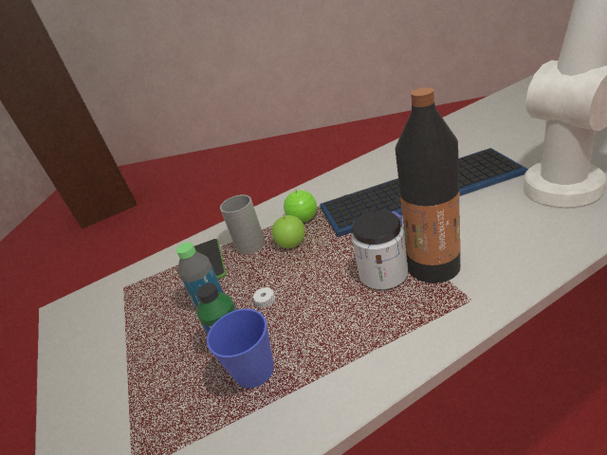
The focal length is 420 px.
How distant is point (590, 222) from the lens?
29.17 inches

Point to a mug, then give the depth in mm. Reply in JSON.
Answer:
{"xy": [243, 224], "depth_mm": 850}

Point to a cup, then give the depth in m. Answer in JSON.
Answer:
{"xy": [238, 339], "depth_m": 0.645}

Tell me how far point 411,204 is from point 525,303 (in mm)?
226

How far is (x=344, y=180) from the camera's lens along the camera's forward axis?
106.1 cm

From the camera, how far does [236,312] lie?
24.69 inches

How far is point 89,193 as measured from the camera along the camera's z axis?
2.610m

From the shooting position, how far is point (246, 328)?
0.640 metres

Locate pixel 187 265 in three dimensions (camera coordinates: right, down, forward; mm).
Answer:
(-198, 65, 718)

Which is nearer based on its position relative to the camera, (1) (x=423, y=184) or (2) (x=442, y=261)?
(1) (x=423, y=184)

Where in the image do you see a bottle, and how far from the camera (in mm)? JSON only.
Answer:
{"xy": [194, 271], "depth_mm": 719}

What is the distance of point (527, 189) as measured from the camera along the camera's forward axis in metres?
0.830

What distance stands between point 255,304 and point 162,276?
25.9 cm

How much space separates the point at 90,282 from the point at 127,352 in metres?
1.623

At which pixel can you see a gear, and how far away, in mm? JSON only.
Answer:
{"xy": [264, 298], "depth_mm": 747}

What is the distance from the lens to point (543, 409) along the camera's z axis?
1.143m

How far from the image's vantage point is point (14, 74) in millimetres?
2196

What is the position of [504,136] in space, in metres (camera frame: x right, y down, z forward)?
(0.505, -0.228, 1.062)

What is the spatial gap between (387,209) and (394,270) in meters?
0.224

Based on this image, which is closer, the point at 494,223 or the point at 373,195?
the point at 494,223
